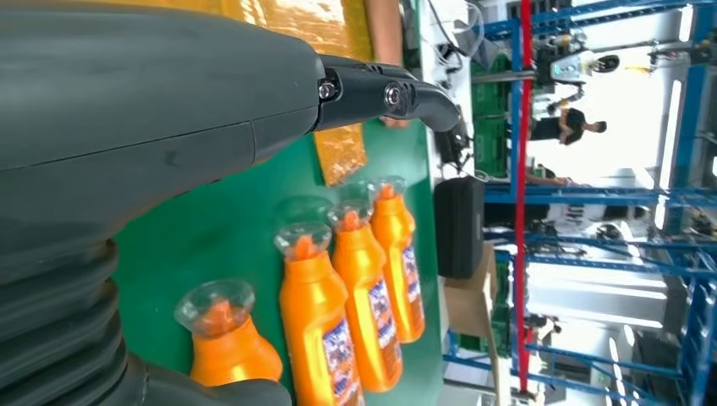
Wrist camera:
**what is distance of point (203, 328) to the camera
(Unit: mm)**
301mm.

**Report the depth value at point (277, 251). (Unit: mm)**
423mm.

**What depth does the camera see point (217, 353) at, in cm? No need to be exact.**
30cm.

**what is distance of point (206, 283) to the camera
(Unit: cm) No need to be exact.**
33cm.

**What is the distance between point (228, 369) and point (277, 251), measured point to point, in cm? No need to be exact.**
15cm.

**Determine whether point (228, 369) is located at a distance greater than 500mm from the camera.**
No.

